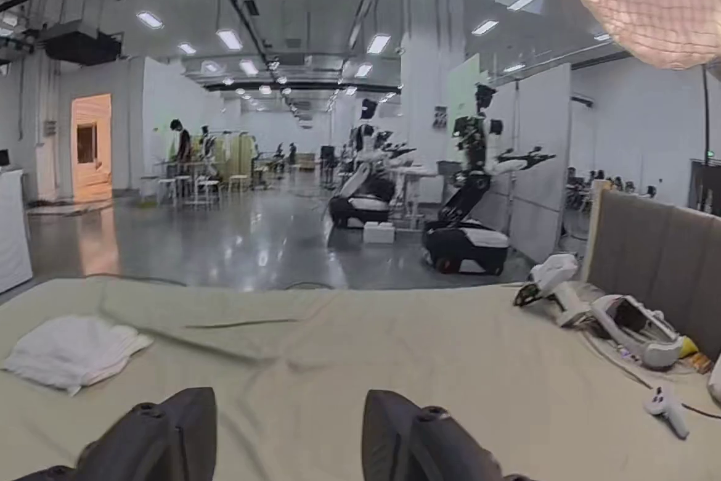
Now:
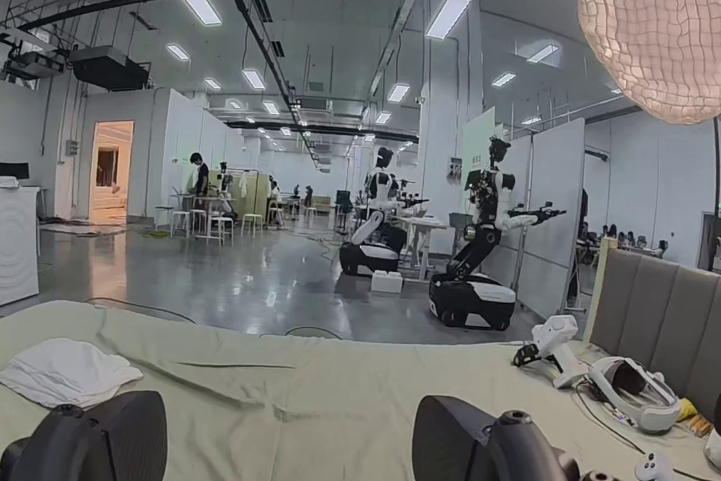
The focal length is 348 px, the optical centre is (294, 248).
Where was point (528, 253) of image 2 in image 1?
[518, 199]
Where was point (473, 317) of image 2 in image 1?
[468, 262]
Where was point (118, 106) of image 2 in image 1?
[92, 80]
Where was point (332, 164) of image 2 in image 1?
[314, 120]
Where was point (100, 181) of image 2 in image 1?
[81, 158]
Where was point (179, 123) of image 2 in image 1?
[156, 91]
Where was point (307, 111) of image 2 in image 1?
[286, 68]
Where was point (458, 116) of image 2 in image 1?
[441, 65]
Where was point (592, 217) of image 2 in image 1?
[579, 163]
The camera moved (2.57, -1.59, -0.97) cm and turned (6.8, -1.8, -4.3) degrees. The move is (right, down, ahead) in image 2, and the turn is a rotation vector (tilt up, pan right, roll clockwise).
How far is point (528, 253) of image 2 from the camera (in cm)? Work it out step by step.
In image 1: (518, 199)
Lens distortion: too large to triangulate
Depth by eye ≈ 297.6 cm
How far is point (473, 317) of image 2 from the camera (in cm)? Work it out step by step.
In image 1: (468, 262)
Lens distortion: too large to triangulate
Depth by eye ≈ 244.4 cm
